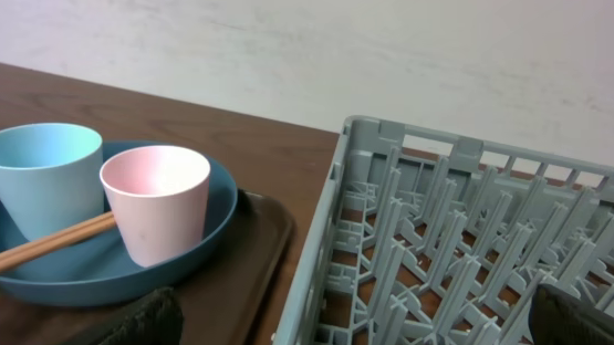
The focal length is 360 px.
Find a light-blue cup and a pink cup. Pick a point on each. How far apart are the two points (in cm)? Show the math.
Light-blue cup: at (49, 153), depth ≈ 29.5 cm
Pink cup: at (155, 176), depth ≈ 30.2 cm
Offset in the image plane ≈ 8.8 cm
Depth offset = 30.2 − 29.5 = 0.7 cm
Straight-line distance = √(offset in the image plane² + depth offset²) = √(8.8² + 0.7²) = 8.8 cm
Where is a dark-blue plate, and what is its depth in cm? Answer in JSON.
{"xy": [86, 260], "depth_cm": 28.7}
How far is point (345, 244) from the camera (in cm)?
34.5
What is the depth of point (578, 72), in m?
0.525
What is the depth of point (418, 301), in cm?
28.9
